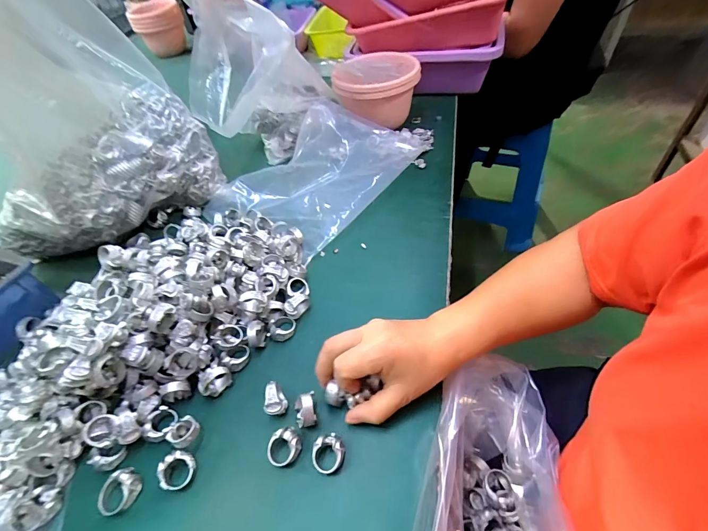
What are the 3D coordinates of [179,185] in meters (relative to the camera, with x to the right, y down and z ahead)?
(-0.257, -0.117, 0.506)

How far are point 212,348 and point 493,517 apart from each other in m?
0.32

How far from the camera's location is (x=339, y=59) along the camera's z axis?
876 millimetres

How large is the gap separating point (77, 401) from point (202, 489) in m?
0.15

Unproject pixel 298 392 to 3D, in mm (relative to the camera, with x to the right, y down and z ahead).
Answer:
(-55, 126, 341)

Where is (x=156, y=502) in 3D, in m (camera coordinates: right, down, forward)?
(-0.163, 0.197, 0.285)

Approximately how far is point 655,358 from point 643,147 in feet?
5.53

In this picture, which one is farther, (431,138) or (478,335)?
(431,138)

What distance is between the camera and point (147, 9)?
1108mm

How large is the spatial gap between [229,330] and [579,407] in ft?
1.27

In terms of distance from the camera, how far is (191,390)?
33.8cm

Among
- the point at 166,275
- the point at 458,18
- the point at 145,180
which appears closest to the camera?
the point at 166,275

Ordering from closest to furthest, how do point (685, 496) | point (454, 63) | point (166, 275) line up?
point (685, 496)
point (166, 275)
point (454, 63)

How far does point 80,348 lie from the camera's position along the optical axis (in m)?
0.30

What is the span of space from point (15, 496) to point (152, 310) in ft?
0.57

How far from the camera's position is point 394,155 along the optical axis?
568 millimetres

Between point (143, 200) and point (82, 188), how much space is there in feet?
0.22

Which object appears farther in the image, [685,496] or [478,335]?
[478,335]

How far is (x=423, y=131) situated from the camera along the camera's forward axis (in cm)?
59.1

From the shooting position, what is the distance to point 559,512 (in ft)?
0.89

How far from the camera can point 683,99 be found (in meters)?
1.48

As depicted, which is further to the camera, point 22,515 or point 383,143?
point 383,143

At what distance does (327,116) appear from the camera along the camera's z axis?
60.4 centimetres
